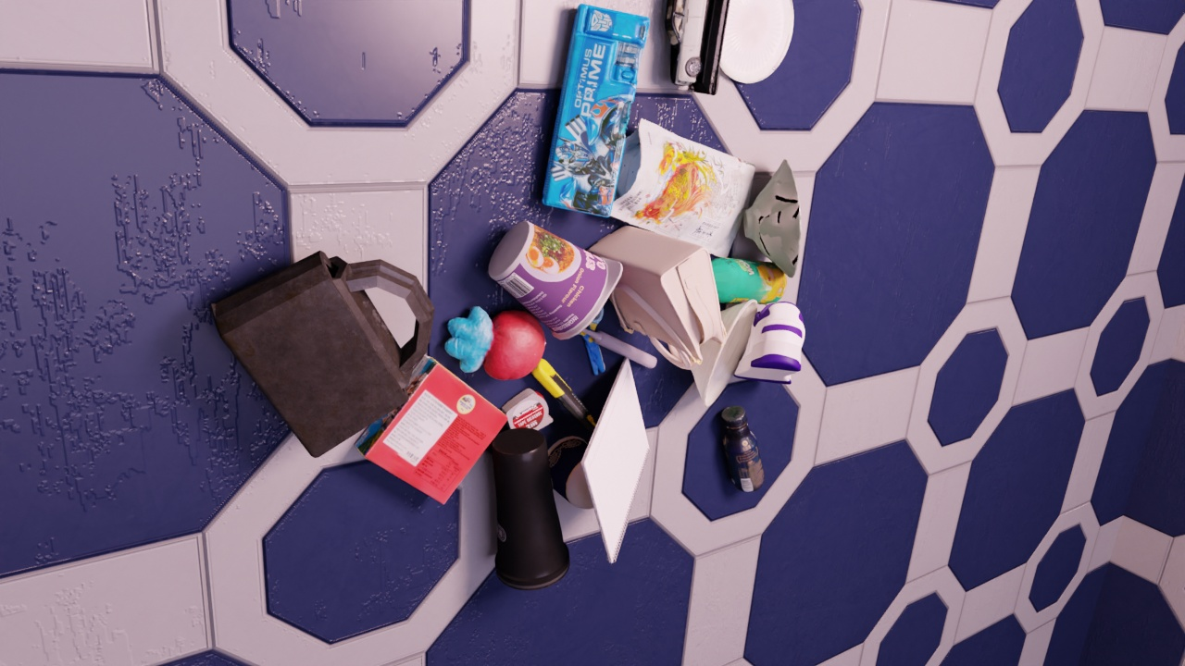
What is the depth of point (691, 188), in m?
1.165
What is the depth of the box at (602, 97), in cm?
107.3
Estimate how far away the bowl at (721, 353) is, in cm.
128.5
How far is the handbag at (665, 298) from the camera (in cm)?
113.6
